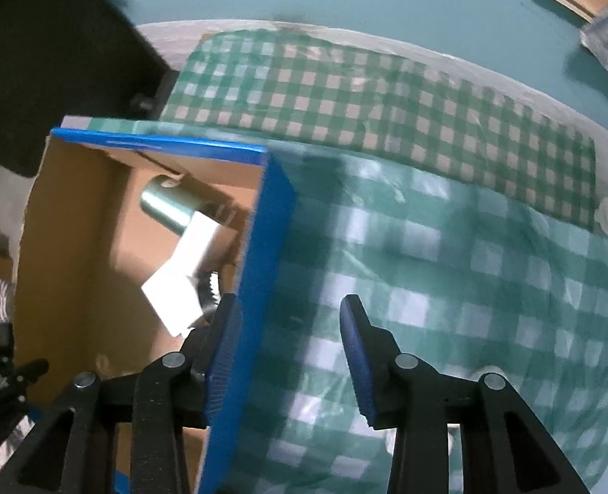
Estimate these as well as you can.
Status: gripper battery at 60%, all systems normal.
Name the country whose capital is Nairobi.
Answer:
Nairobi is the capital of Kenya.
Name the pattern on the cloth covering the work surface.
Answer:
Checked, or gingham
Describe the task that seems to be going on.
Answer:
A robot or hand-held gripper seems to be moving objects into or out of an open box.
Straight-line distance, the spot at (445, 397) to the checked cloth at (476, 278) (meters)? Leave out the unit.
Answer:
0.214
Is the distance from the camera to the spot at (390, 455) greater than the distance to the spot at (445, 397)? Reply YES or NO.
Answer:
YES
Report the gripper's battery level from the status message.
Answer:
The gripper's battery is at 60%.
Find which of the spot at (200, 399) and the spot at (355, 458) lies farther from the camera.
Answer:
spot at (355, 458)
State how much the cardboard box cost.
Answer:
Can't tell its price from the photo
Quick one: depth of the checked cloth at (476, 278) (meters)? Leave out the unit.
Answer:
0.247
